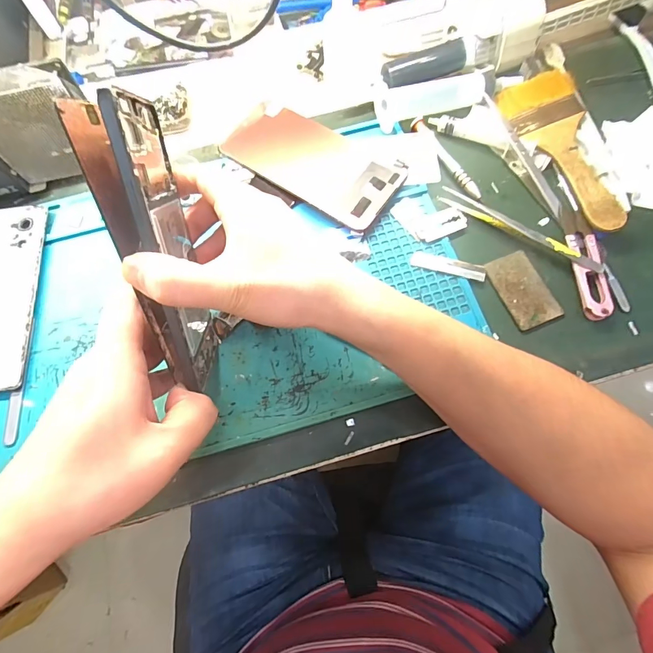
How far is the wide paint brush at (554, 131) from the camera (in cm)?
32.5
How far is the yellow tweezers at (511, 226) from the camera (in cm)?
30.9
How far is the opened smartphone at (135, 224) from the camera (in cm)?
22.5
